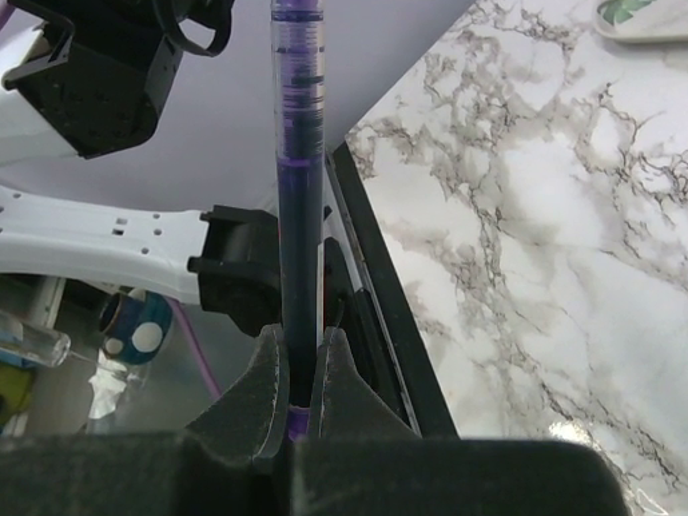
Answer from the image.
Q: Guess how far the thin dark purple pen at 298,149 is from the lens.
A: around 4.0 inches
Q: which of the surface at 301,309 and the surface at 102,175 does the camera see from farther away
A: the surface at 102,175
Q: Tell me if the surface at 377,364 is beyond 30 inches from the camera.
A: no
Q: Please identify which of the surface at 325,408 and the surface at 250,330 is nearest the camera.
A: the surface at 325,408
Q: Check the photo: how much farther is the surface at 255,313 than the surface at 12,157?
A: around 4.5 inches
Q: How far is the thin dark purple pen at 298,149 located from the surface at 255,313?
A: around 13.0 inches
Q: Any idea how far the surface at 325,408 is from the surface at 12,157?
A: around 12.1 inches
